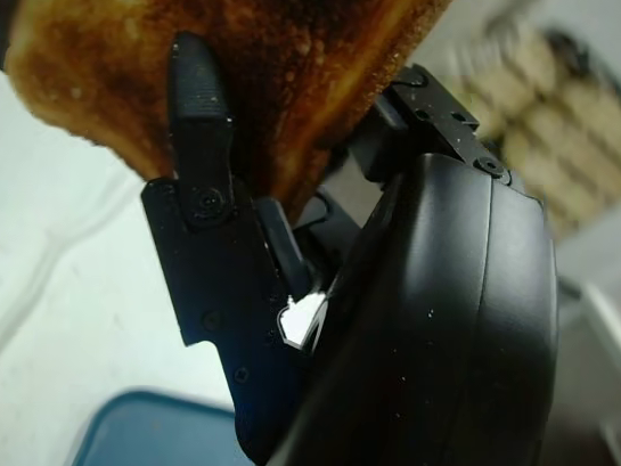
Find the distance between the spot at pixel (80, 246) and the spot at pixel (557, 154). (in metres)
around 3.194 metres
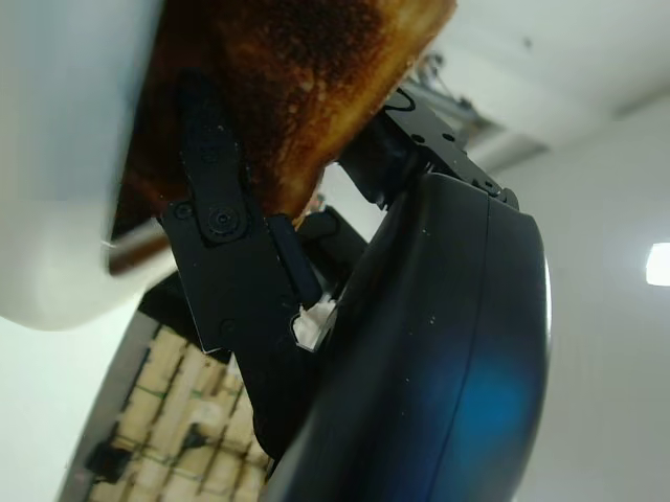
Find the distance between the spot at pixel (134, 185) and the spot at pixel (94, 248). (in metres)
around 0.031 metres
